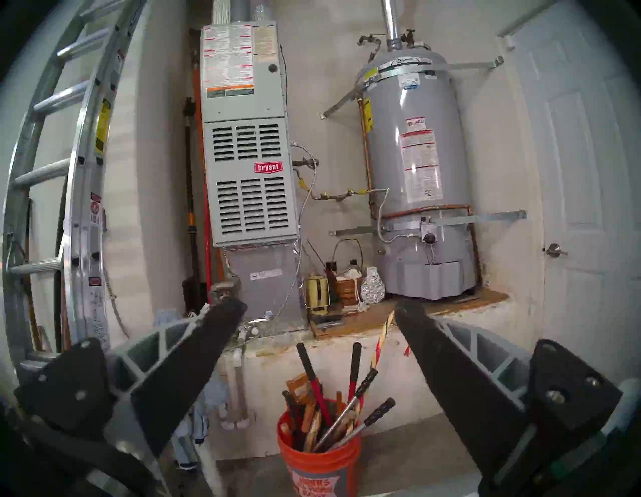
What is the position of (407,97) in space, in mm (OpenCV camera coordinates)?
(489, -824, 1250)

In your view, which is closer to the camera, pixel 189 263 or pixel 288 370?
pixel 288 370

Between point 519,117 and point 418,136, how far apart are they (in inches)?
21.33

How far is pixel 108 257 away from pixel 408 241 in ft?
4.639

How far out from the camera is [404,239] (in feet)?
4.373

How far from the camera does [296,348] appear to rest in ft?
3.412

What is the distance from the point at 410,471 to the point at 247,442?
0.752m

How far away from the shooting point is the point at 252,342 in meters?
1.100

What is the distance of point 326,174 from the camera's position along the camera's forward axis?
1.792 m

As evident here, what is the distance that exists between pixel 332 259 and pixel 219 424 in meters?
1.168

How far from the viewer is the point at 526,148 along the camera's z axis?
106.2cm

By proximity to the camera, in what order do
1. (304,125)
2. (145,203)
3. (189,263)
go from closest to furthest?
(145,203)
(189,263)
(304,125)

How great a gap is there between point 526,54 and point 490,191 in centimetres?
77.6

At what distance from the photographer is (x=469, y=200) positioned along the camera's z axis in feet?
4.475

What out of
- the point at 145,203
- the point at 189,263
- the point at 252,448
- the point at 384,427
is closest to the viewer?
the point at 145,203

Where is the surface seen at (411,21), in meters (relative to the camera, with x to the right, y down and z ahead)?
(0.773, -1.878, 1.681)

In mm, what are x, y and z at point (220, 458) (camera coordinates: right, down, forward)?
(-479, 1030, 1016)

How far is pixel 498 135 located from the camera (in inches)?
47.63

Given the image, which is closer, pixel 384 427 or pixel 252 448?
pixel 252 448

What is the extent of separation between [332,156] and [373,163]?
0.461m

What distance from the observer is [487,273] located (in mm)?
1430

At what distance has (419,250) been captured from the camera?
1.275 metres

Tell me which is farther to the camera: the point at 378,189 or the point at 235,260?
the point at 378,189
